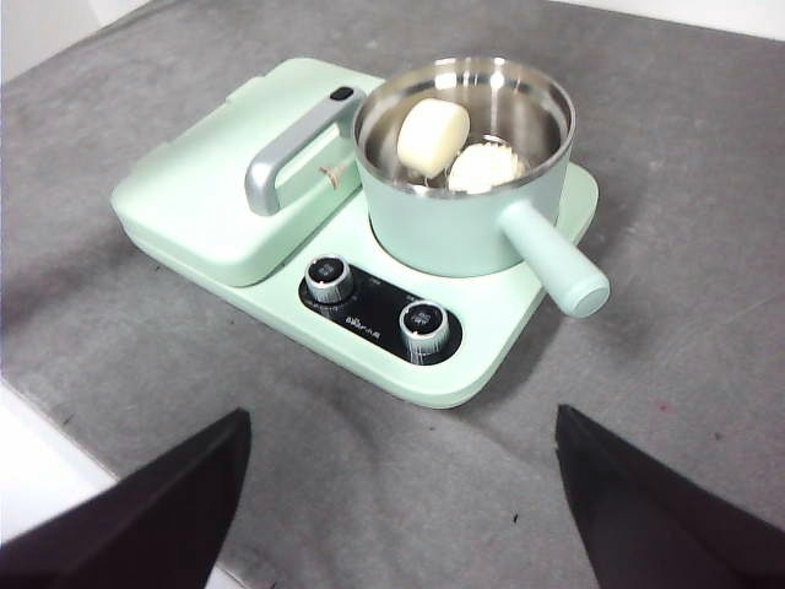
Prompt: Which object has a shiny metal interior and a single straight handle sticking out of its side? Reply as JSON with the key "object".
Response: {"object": "pot"}

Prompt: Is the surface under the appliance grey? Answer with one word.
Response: Yes

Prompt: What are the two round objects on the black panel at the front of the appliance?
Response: They are control knobs.

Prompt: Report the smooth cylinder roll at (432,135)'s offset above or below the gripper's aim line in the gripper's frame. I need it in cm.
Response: That's 3.2 centimeters up, gripper frame.

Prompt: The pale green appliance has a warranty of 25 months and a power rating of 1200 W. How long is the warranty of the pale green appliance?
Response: The warranty of the pale green appliance is 25 months.

